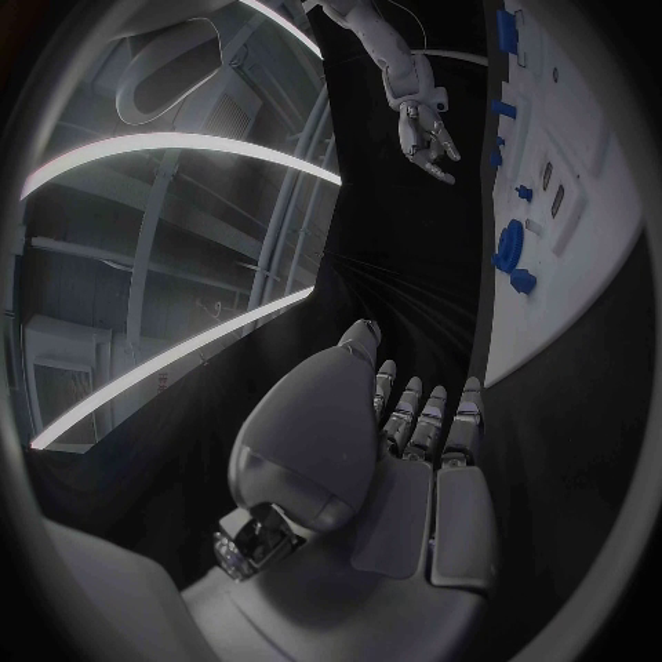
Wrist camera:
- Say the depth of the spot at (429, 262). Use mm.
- Roughly 1066 mm.
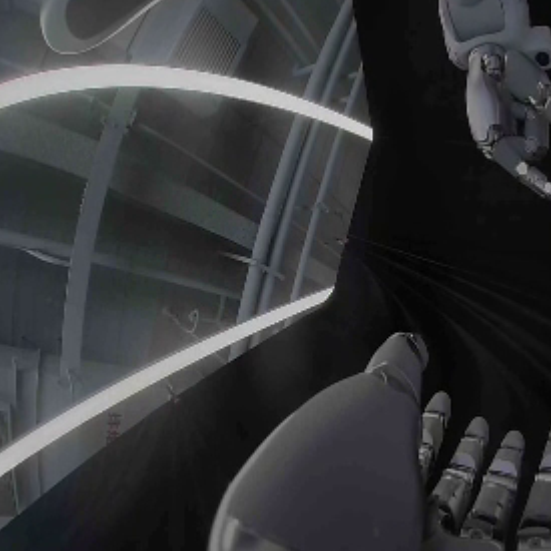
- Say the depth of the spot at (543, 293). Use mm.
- Roughly 715 mm.
